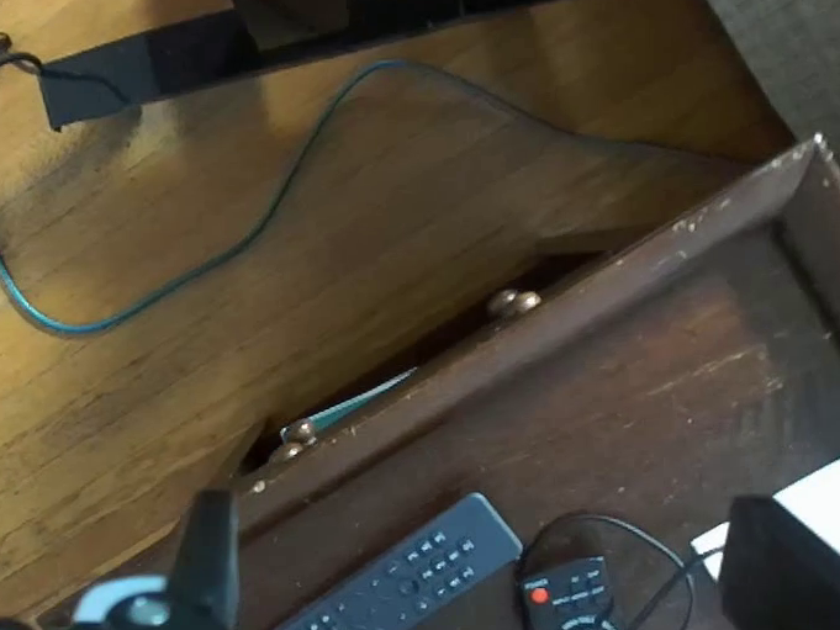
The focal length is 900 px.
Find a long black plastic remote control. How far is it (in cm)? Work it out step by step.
Location: (454, 551)
Edges: (368, 565), (411, 627)
Apparent size = sqrt((411 - 368)^2 + (627 - 565)^2) = 75 px
Physical size: about 4.4 cm
Depth = focal length * physical size / apparent size = 900 * 4.4 / 75 = 52.8 cm
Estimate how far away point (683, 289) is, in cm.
51.3
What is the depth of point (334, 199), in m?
1.212
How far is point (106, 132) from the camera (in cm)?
120.9
